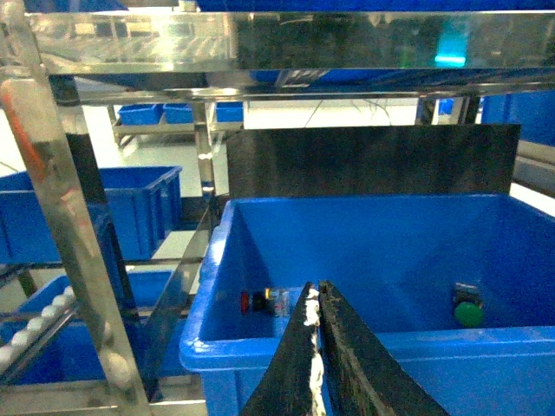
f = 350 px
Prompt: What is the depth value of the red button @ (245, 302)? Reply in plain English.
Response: 53.8 cm or so.

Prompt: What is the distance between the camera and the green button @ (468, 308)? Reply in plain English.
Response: I'd estimate 50.9 cm.

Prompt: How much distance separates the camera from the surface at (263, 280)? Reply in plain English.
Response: It's roughly 60.5 cm from the lens.

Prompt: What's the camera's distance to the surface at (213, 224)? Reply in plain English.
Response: I'd estimate 102.9 cm.

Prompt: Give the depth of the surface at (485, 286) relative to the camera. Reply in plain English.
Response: Approximately 60.8 cm.

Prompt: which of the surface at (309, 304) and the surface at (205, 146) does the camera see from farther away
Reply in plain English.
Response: The surface at (205, 146) lies farther out.

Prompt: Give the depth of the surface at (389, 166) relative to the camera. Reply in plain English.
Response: Its depth is about 57.1 cm.

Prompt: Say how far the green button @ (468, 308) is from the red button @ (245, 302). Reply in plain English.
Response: Somewhere around 33.2 cm.

